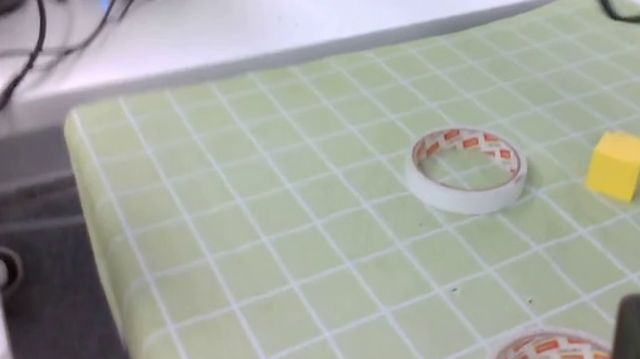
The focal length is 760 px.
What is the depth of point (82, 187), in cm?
60.7
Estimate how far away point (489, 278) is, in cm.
51.2
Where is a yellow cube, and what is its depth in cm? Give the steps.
Location: (623, 153)
Edges: (607, 193), (628, 134)
Span in pixels = √((628 - 607)² + (193 - 134)²) = 63 px
Real span ≈ 4.9 cm
Depth = focal length · real span / span in pixels = 760 · 4.9 / 63 = 59.1 cm
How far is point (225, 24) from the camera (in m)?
0.826
